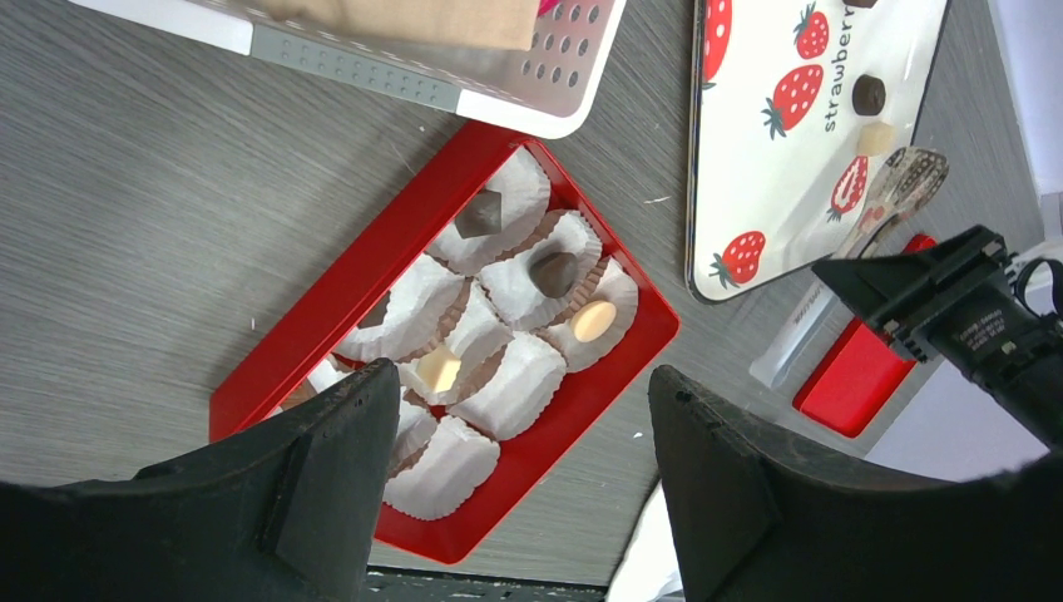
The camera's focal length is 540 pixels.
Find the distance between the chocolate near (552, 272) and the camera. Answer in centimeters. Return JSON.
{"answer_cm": 37.1}
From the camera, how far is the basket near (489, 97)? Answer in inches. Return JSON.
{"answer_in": 9.2}
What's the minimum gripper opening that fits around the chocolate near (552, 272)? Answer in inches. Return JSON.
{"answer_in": 1.3}
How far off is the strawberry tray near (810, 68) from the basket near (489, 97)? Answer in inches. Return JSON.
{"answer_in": 12.4}
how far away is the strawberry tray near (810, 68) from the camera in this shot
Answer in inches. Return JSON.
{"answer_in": 16.5}
